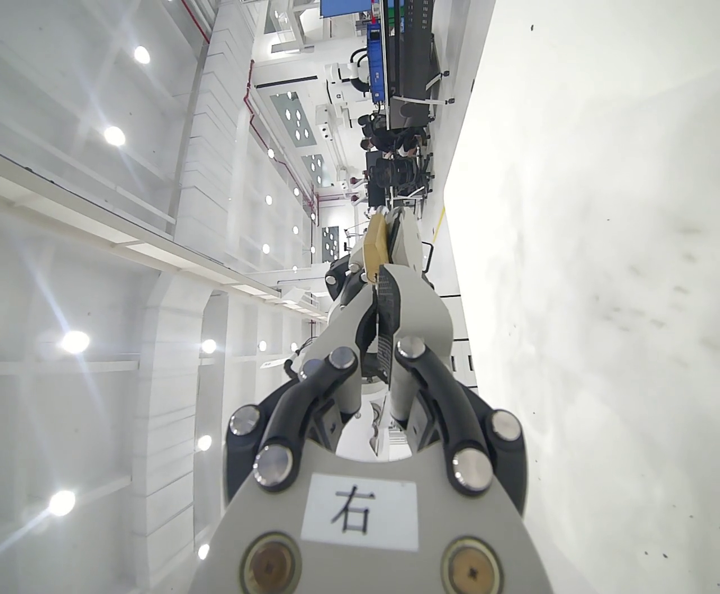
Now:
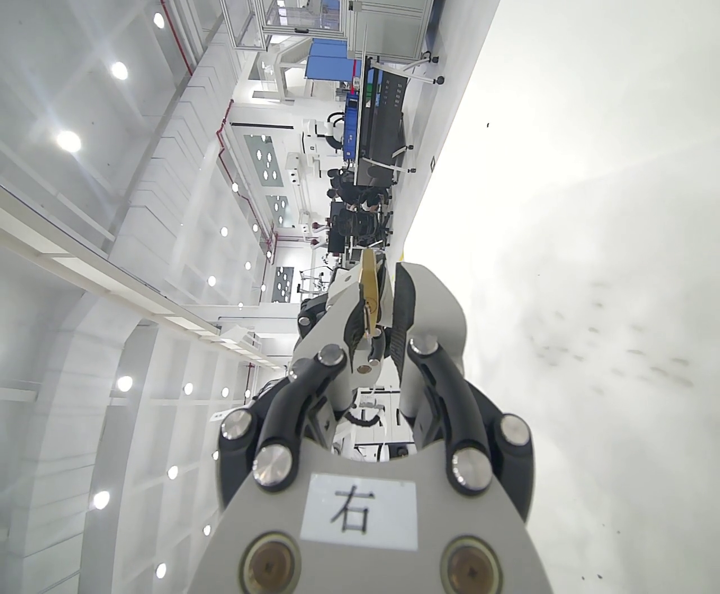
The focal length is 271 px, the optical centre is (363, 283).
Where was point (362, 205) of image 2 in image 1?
[399, 150]
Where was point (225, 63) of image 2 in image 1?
[239, 22]
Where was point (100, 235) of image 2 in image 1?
[162, 219]
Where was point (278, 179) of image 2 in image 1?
[310, 137]
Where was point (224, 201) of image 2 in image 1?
[263, 169]
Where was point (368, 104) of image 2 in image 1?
[392, 32]
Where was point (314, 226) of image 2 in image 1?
[352, 182]
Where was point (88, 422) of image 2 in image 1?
[184, 382]
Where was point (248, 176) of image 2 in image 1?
[281, 139]
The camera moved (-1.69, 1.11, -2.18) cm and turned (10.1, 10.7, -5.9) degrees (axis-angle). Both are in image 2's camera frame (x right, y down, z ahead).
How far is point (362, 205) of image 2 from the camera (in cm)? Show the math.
Same point in image 1: (399, 150)
Lens distortion: small
With the camera's turn undone = (399, 150) rotated by (-10.1, -10.7, 5.9) degrees = (358, 208)
Parallax in x = 358 - 362 = -4 px, too small to triangulate
Depth by eye ≈ 492.4 cm
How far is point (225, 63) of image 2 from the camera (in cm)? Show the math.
Same point in image 1: (239, 22)
Lens distortion: too large to triangulate
Depth by eye ≈ 391.2 cm
